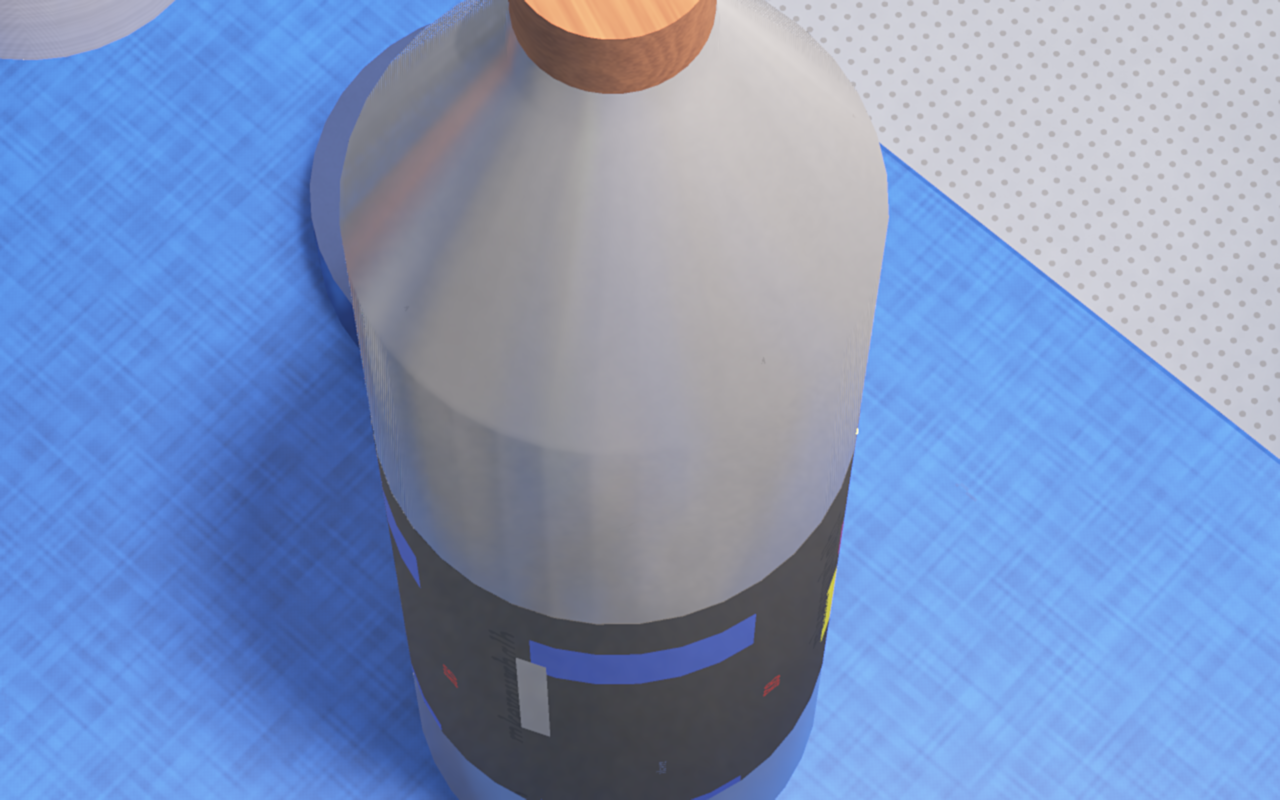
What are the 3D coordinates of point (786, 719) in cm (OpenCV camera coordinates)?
(3.0, 6.5, 73.0)

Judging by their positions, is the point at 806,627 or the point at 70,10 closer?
the point at 806,627

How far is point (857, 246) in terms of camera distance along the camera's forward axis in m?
0.565

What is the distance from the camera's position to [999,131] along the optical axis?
175.4cm

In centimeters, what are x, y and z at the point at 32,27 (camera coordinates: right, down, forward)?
(-14.1, -8.6, 83.7)

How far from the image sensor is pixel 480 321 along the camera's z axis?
21.66 inches

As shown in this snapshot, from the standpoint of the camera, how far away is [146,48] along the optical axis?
852mm

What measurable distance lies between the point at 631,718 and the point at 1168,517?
7.02 inches

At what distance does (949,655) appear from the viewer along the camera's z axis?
79.2 cm

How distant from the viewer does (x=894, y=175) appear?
0.839 m

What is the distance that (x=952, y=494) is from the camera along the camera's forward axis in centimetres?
80.7

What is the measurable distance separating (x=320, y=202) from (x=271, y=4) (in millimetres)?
71

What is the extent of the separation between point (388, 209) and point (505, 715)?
0.162 m

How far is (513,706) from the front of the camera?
0.685 m

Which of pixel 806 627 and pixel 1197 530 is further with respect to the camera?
pixel 1197 530

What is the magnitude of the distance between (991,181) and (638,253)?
1222 mm

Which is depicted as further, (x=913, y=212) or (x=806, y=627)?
(x=913, y=212)

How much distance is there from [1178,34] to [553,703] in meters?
1.162

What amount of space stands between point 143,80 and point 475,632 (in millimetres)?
241

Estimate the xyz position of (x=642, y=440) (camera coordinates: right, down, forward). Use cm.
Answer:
(0.0, 0.6, 55.8)

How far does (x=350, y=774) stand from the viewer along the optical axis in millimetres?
781
